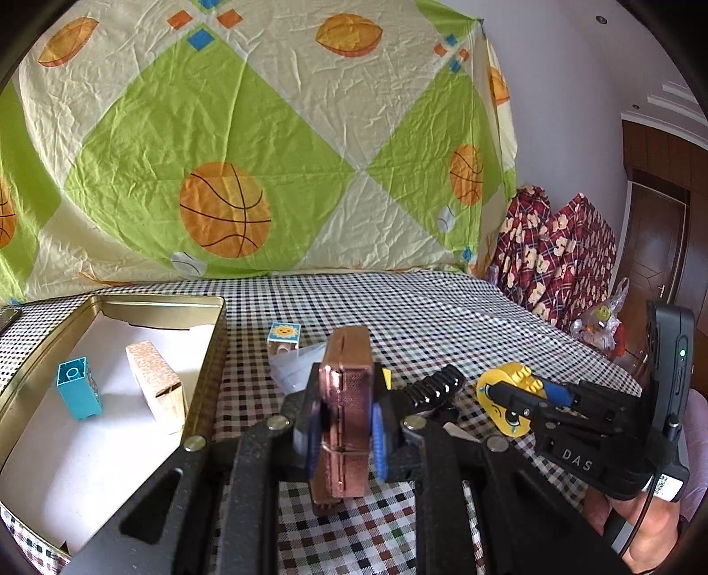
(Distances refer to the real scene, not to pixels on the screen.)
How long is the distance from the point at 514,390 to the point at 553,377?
0.692ft

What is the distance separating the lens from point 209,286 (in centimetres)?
42.1

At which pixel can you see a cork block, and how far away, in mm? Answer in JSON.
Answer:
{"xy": [155, 385], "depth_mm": 148}

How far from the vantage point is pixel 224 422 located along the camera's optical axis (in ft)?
0.611

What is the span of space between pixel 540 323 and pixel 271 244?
54.6cm

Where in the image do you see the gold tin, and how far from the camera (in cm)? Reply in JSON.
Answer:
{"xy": [207, 367], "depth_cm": 18.3}

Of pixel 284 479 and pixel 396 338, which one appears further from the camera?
pixel 396 338

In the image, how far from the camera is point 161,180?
31.1 cm

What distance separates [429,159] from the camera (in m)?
0.511

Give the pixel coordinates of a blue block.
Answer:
(78, 389)

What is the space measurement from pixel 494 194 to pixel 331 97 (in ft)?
1.832

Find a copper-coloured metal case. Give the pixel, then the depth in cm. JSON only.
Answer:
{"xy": [348, 398], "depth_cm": 9.2}

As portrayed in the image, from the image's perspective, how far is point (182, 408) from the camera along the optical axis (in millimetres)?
161

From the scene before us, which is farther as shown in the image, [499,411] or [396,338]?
[396,338]

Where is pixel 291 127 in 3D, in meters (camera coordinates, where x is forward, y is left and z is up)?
(0.371, 0.089, 0.287)

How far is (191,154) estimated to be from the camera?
31.6cm

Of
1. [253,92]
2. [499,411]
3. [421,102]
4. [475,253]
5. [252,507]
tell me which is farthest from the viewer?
[475,253]

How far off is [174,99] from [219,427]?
444mm

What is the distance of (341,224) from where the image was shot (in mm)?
489

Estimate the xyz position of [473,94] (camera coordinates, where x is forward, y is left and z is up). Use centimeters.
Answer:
(48.5, -32.8, 53.5)

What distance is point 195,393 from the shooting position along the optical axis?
149 millimetres
